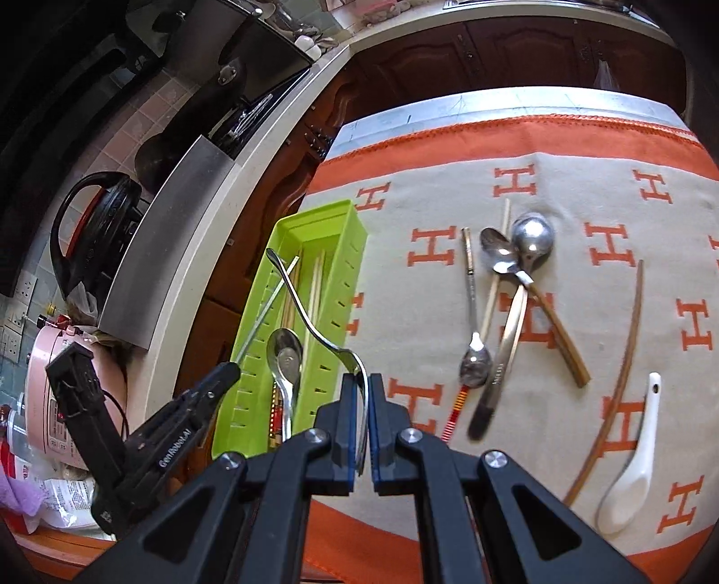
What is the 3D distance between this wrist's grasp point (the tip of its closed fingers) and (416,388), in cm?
9.5

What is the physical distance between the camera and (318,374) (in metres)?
0.226

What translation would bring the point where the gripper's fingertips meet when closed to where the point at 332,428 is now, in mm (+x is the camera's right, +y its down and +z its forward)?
(-11, 4, -43)

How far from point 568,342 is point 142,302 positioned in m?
0.483

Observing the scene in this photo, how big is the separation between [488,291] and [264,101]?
0.740 metres

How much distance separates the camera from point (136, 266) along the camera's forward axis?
28.9 centimetres

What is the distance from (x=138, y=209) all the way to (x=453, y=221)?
0.537 metres

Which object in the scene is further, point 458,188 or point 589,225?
point 458,188

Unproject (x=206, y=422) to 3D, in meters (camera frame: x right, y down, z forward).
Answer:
(-0.106, 0.078, 0.156)

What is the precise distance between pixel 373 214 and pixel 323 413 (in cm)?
26.1

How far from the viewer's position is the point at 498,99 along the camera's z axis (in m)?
0.286

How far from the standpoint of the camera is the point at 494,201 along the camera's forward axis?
23.2 centimetres

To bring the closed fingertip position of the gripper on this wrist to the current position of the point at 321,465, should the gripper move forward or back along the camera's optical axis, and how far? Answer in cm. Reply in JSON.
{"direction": "back", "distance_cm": 5.6}

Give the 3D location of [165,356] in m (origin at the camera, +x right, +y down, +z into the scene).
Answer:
(-0.256, 0.062, 0.291)

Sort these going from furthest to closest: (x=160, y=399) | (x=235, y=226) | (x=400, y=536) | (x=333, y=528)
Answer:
(x=235, y=226), (x=160, y=399), (x=333, y=528), (x=400, y=536)

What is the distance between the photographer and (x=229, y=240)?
0.380 meters

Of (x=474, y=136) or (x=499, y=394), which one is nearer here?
(x=499, y=394)

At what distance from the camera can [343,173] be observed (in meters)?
0.374

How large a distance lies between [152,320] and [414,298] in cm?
36.0

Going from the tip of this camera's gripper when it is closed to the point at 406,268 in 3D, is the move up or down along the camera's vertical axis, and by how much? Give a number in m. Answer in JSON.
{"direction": "up", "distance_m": 0.075}

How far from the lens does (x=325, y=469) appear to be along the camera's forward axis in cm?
7.1

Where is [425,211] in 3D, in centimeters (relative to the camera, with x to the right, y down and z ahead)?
(6.8, -10.3, 27.0)

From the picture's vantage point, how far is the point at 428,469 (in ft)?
0.214

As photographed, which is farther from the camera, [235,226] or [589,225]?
[235,226]

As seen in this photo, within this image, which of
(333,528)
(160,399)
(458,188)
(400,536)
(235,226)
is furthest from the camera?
(235,226)

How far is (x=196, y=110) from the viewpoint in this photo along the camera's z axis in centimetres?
41.9

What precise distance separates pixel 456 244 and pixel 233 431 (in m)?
0.301
